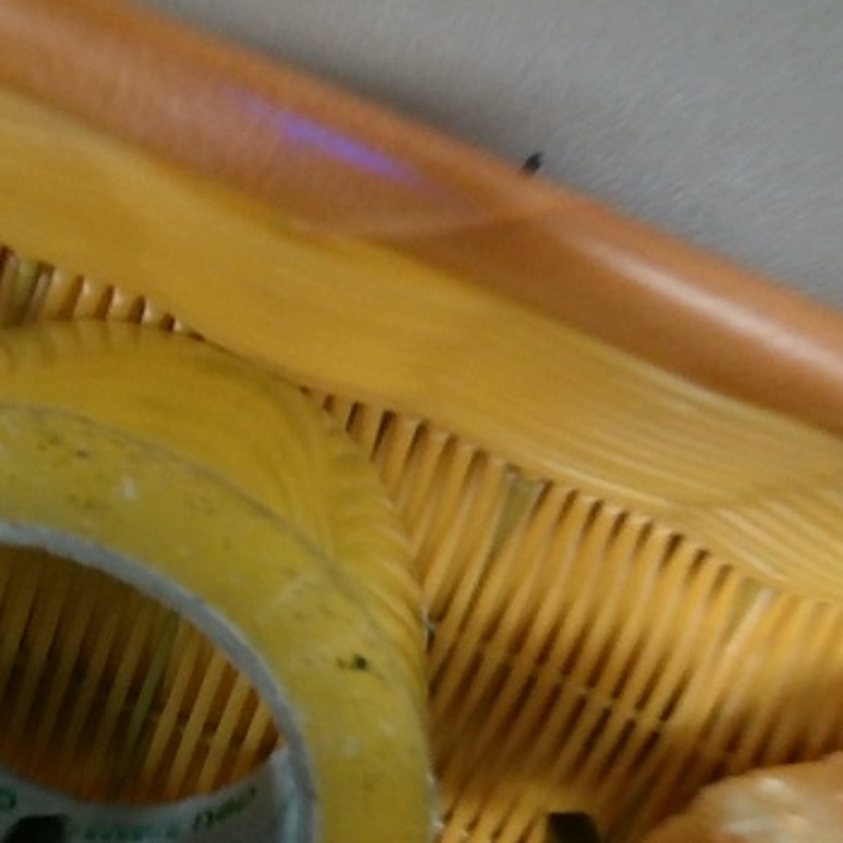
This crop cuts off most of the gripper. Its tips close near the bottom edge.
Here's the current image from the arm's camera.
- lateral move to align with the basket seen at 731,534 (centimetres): right 6.8
